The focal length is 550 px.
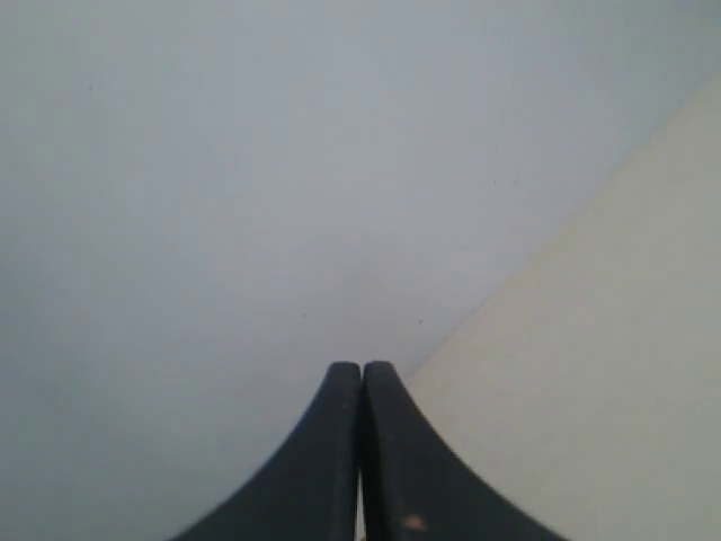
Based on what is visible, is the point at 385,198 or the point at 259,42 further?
the point at 385,198

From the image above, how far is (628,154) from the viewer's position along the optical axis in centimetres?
67.5

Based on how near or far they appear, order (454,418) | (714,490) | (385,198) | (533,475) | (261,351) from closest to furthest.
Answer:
(714,490) → (533,475) → (454,418) → (385,198) → (261,351)

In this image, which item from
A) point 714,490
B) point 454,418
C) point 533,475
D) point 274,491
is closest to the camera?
point 274,491

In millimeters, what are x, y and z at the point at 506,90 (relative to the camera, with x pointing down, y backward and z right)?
(-184, -646, 171)

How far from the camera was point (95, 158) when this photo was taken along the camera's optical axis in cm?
66.3

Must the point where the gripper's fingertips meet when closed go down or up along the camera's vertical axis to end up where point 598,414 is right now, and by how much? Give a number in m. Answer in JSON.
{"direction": "down", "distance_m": 0.094}

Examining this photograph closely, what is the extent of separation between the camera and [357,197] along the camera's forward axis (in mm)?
682

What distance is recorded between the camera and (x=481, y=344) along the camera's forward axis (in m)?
0.645

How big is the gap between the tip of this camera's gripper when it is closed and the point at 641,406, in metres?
0.353

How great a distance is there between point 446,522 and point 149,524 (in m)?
0.921

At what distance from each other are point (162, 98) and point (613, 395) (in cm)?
54.9

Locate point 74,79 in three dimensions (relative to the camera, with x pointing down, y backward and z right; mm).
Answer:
(-192, -634, -321)

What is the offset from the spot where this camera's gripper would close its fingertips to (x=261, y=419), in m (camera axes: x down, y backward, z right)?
(0.208, -0.664, -0.136)

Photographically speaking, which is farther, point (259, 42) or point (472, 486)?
point (259, 42)

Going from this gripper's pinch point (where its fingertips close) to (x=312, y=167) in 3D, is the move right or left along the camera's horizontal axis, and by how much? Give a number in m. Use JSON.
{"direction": "left", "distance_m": 0.055}

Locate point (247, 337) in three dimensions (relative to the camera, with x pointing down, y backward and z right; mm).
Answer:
(118, -741, -149)

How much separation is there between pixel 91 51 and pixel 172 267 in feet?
0.867

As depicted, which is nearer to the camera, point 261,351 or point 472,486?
point 472,486

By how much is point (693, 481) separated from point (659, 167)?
372 millimetres

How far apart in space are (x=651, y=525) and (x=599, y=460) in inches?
2.62

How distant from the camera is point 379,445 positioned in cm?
8.4

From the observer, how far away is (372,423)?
92mm

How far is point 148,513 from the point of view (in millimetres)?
831

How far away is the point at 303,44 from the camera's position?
0.622 metres

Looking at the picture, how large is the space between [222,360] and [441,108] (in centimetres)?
43.2

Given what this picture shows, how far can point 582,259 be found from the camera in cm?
59.4
